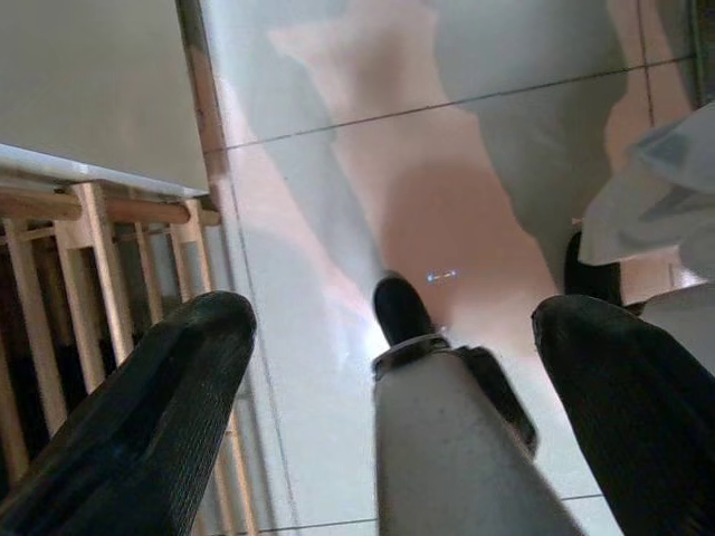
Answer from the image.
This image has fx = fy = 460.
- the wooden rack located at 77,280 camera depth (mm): 362
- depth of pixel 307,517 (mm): 674
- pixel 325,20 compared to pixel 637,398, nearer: pixel 637,398
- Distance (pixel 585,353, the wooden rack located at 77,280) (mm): 391
